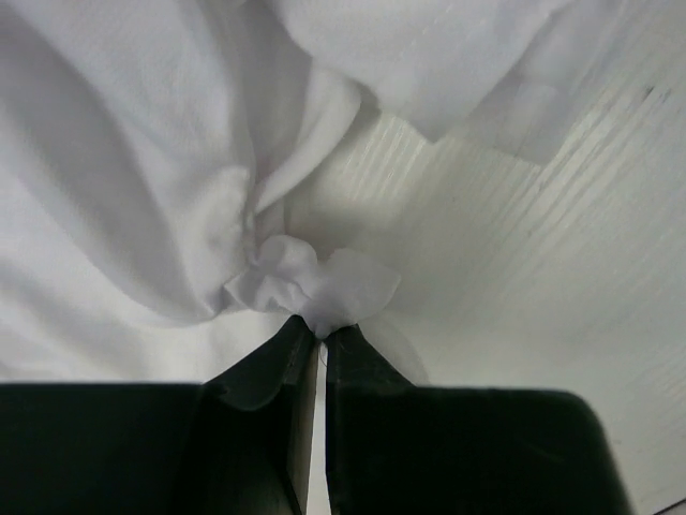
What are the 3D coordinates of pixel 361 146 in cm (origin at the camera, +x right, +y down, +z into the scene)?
(0.7, -3.4, 12.2)

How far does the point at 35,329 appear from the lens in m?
0.177

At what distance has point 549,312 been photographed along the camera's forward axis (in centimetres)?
13.6

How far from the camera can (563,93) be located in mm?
103

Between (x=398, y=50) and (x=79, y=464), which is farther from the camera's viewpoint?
(x=398, y=50)

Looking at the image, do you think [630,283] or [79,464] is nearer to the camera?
[79,464]

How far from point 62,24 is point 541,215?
0.142m

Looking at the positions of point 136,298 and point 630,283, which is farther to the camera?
point 136,298

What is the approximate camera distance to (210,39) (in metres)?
0.106

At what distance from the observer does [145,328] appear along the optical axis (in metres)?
0.177

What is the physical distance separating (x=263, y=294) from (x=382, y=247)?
0.141 ft

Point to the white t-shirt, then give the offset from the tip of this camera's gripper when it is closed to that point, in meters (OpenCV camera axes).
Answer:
(130, 182), offset (-0.062, -0.043, -0.016)

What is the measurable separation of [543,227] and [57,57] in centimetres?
14.7

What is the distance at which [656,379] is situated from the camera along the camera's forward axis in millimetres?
139

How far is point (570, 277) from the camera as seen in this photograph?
128mm

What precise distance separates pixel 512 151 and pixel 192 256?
104 mm

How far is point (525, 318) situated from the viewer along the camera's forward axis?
139 millimetres

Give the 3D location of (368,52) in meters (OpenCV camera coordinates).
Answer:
(0.006, -0.046, 0.091)
